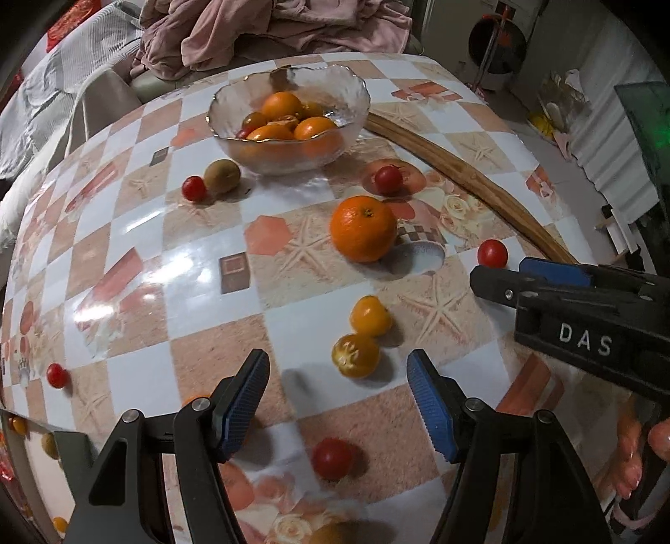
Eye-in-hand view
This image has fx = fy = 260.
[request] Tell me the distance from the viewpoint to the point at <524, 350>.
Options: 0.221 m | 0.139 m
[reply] 0.139 m
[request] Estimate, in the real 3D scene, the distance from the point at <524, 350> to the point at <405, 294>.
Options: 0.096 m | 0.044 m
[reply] 0.096 m
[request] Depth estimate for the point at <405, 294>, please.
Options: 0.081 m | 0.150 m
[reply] 0.150 m
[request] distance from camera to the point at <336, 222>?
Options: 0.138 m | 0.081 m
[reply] 0.138 m
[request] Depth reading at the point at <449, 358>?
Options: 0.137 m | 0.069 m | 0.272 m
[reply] 0.137 m
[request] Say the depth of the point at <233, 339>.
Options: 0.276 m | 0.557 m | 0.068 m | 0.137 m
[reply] 0.137 m
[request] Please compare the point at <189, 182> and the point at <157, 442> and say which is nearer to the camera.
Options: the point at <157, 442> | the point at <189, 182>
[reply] the point at <157, 442>
